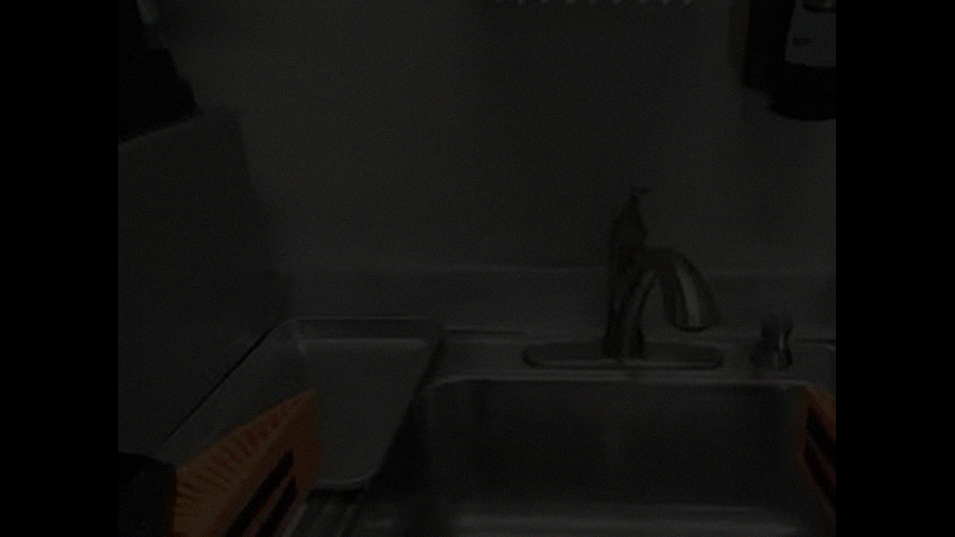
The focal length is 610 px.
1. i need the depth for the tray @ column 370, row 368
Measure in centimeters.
82.0 cm
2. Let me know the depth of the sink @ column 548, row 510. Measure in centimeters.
80.4 cm
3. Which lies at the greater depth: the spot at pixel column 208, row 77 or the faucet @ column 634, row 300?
The spot at pixel column 208, row 77
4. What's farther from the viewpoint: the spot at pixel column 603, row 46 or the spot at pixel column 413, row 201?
The spot at pixel column 413, row 201
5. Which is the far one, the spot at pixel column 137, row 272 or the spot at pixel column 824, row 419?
The spot at pixel column 137, row 272
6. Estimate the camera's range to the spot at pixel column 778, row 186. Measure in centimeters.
77.3 cm
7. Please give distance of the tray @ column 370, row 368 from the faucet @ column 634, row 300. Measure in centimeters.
35.6 cm
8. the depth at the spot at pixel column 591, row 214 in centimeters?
83.0 cm
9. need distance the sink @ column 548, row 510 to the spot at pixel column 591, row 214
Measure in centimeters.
40.5 cm
